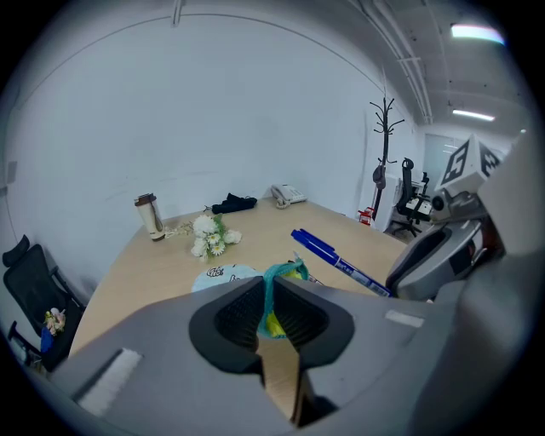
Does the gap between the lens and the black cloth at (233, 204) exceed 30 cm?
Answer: yes
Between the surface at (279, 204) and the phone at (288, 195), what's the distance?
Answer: 9.1 cm
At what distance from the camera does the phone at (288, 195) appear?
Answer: 73.3 cm
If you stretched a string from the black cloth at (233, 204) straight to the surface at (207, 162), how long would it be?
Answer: 28.5 cm
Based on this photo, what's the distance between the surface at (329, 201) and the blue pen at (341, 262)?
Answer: 120.6 cm
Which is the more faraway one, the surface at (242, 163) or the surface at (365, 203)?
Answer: the surface at (365, 203)
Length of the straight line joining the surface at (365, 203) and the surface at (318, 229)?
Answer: 159.7 cm
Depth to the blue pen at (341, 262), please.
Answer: 10.5 cm
